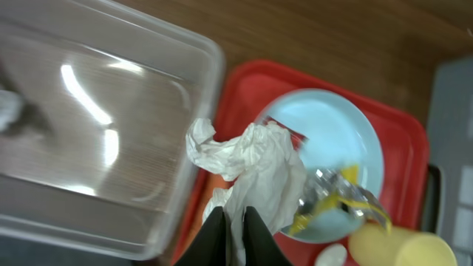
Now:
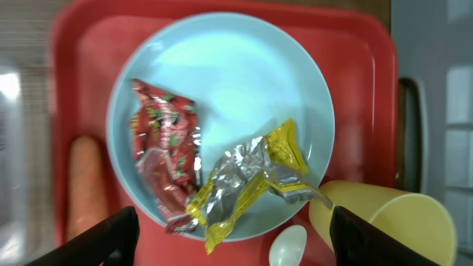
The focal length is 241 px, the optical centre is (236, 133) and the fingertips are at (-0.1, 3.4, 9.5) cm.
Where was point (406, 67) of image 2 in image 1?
[434, 159]
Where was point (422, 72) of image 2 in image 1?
[445, 165]
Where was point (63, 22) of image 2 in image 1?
[239, 70]
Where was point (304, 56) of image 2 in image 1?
[369, 129]
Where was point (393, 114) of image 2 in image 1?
[420, 187]
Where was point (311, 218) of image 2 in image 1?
[350, 246]
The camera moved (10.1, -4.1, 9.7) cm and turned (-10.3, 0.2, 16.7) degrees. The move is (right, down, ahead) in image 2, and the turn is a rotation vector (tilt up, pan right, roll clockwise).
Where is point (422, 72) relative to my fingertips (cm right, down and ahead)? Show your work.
Same point in image 1: (445, 165)
Lens distortion: small, but the shift is too small to rely on once the turn is undone
Estimated depth ≈ 21.4 cm
Right of the camera ≈ 16.7 cm
Down from the camera ≈ -5.5 cm
From the fingertips = (right, down, depth) - fingertips = (16.7, -5.5, 21.4) - (-0.1, 3.4, 9.5) = (16.8, -8.9, 11.9) cm
If I closed now, would that point be between the fingertips? no
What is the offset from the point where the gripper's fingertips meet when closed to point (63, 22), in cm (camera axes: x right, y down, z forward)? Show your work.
Same point in image 1: (239, 70)
Lens distortion: small
Corrected for the turn = (239, 70) rotated by (10.3, -0.2, -16.7) degrees = (212, 24)
Shift in x = 212 - 63 = 149 px
Pixels from centre = 212 - 236 = -24 px
Depth = (focal length × move right - pixels from centre × move ahead) / shift = (241 × 10.1 - (-24) × 9.7) / 149 = (2434.1 - (-232.8)) / 149 = 2666.9 / 149 = 17.9 cm
Right of the camera ≈ -13.1 cm
Down from the camera ≈ -8.4 cm
From the fingertips = (right, down, depth) - fingertips = (-13.1, -8.4, 17.9) - (-0.1, 3.4, 9.5) = (-13.0, -11.8, 8.4) cm
If I closed now, would that point be between the fingertips? no
